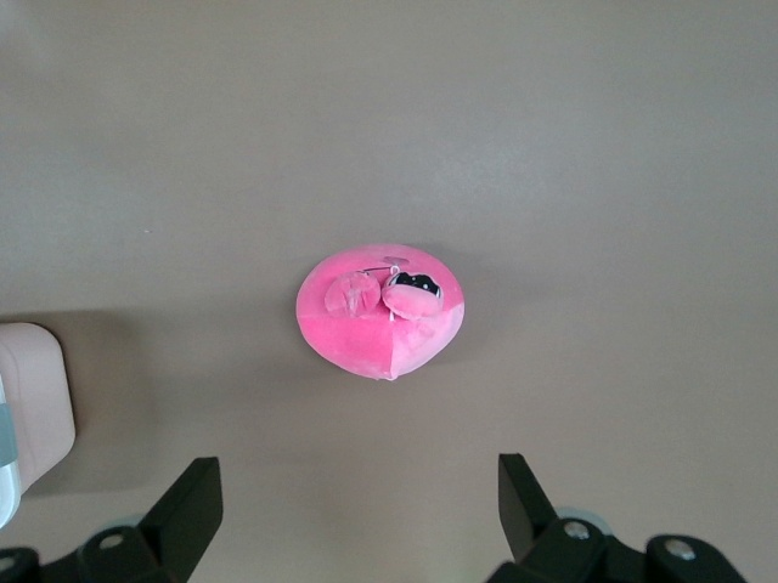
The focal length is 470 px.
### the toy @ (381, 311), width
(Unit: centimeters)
16.2 centimeters

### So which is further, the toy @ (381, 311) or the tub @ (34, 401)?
the tub

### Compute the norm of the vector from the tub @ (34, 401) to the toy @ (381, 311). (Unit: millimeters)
432 millimeters

